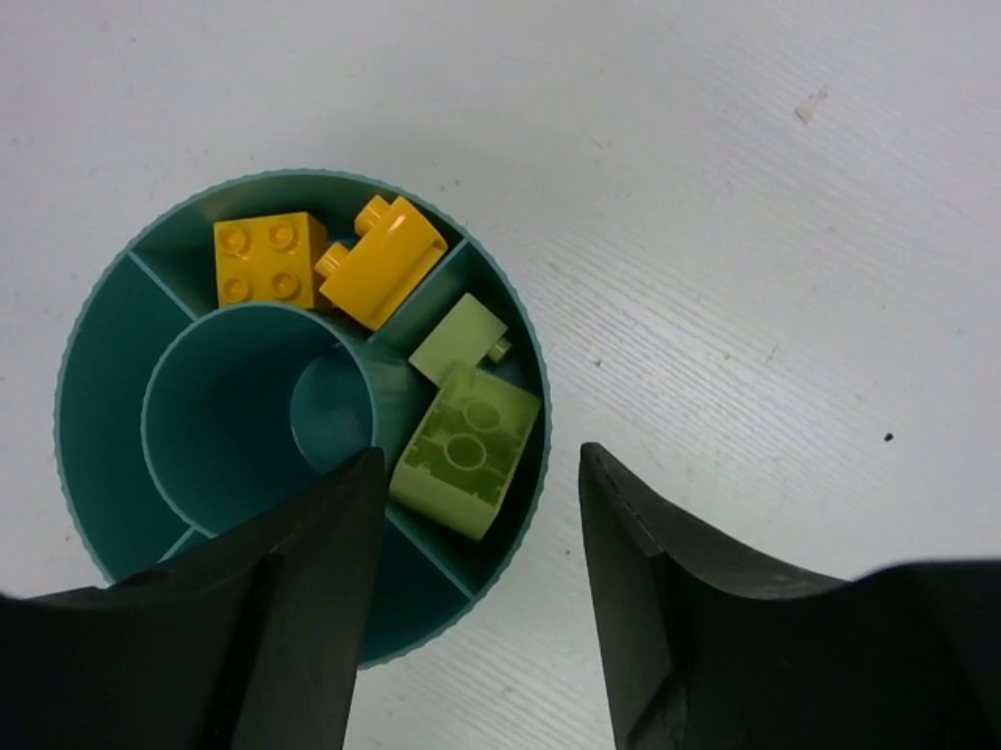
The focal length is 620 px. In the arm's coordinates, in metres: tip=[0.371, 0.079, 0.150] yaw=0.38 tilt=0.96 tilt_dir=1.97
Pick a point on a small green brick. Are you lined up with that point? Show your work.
Small green brick: at (460, 460)
Where the gripper would land if lowered straight down: (490, 454)
Error right in the image ≈ -0.009 m
Error up in the image ≈ -0.002 m
Image right, in the arm's axes = (cos(yaw), sin(yaw)) = (cos(0.38), sin(0.38)) = (0.929, 0.371)
Image up, in the arm's axes = (-sin(yaw), cos(yaw)) = (-0.371, 0.929)
Move = error right × image right + error up × image up = -0.009 × (0.929, 0.371) + (-0.002) × (-0.371, 0.929) = (-0.008, -0.005) m
New position = tip + move = (0.371, 0.079) + (-0.008, -0.005) = (0.363, 0.074) m
Length of the move = √((-0.008)² + (-0.005)²) = 0.009 m
Lined up (within 0.02 m)? 0.009 < 0.02, so yes
